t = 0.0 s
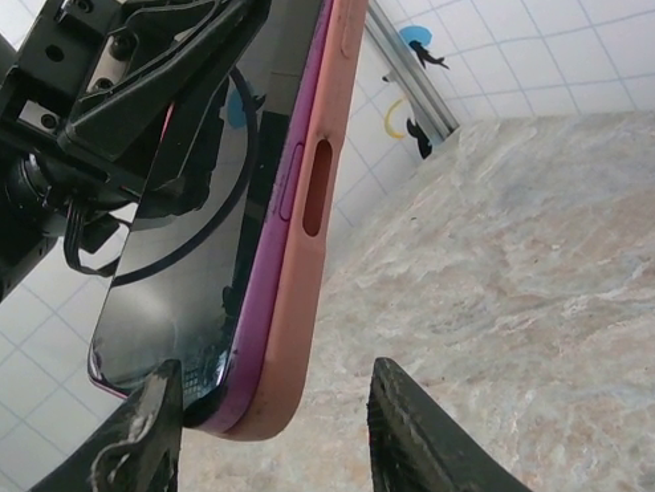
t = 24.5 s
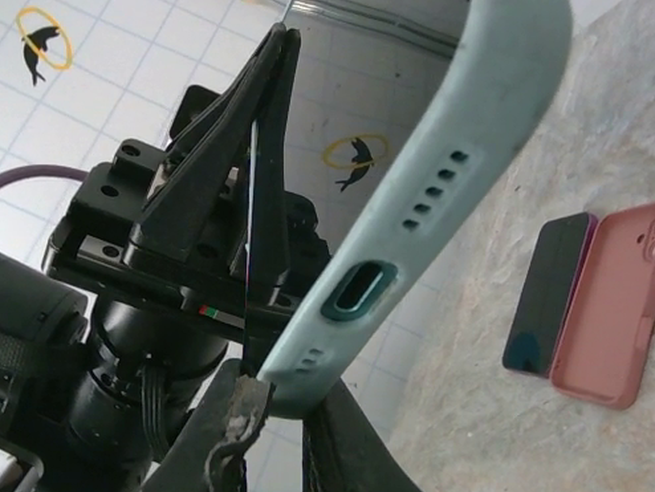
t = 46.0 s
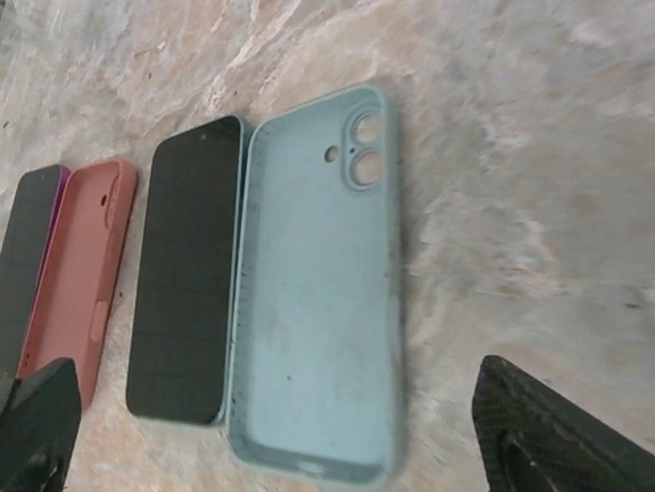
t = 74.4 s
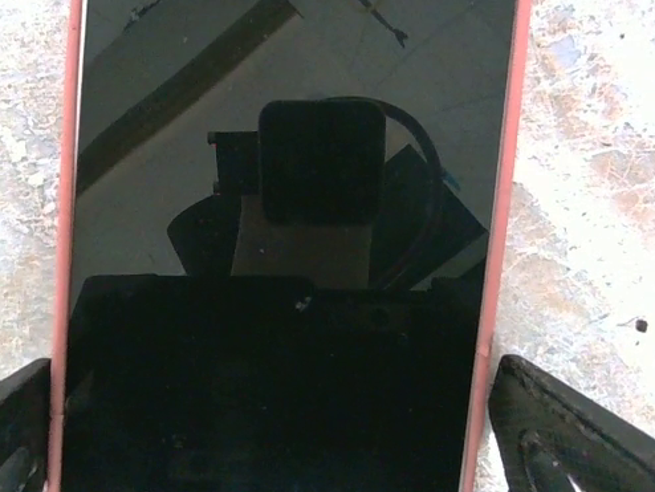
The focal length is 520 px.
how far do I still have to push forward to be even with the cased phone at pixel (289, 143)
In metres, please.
0.012 m along the approach axis.
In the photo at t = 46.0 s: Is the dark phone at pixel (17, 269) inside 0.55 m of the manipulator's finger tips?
Yes
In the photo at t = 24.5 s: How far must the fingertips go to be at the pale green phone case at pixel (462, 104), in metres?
The pale green phone case at pixel (462, 104) is 0.066 m away.
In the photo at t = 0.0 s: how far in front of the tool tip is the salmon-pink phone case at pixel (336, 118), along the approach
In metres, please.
0.039 m ahead.
